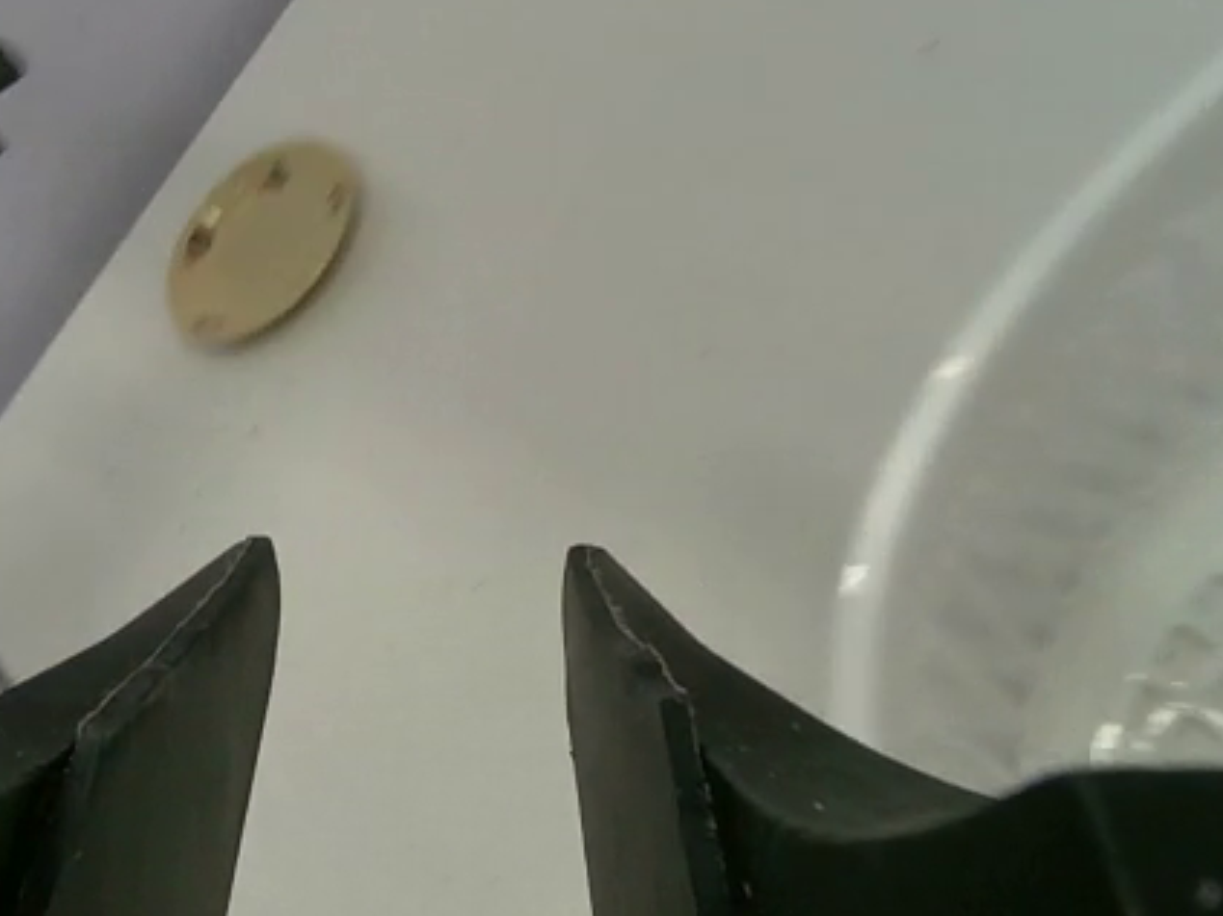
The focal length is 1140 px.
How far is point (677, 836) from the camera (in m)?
0.076
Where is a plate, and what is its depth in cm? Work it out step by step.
Position in the image: (267, 244)
Edge pixels: (176, 329), (348, 157)
Size in the image = sqrt((348 - 176)^2 + (329 - 157)^2) = 243 px
Actual size ≈ 16.4 cm
Distance = focal length * actual size / size in the image = 1140 * 16.4 / 243 = 76.9 cm
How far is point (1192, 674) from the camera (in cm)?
36.7
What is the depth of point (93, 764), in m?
0.077
